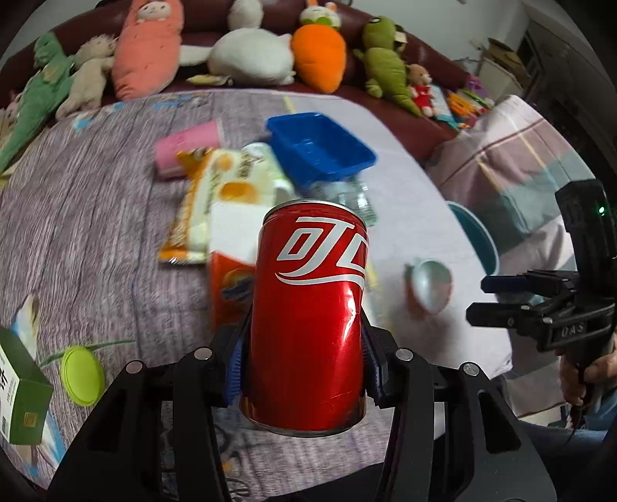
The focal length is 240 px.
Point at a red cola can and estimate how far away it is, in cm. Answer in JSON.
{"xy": [303, 387], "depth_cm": 7.0}
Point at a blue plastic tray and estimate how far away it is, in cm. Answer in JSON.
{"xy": [313, 148], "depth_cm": 37.9}
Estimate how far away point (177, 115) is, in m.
0.361
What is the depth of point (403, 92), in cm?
79.8
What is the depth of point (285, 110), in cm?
44.4
